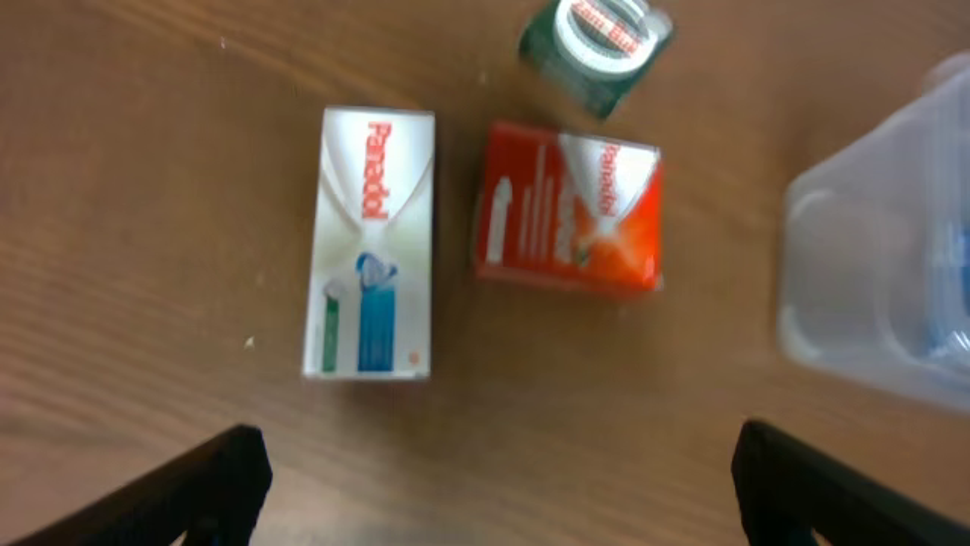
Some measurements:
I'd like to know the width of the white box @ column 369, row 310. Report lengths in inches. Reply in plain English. From the image, the width of the white box @ column 369, row 310 is estimated at 2.0in.
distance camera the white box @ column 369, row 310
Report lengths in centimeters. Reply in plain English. The estimated depth of the white box @ column 369, row 310 from the camera is 20.5cm.
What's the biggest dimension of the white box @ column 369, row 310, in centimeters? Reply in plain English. Tip to tip, the white box @ column 369, row 310 measures about 12.1cm.
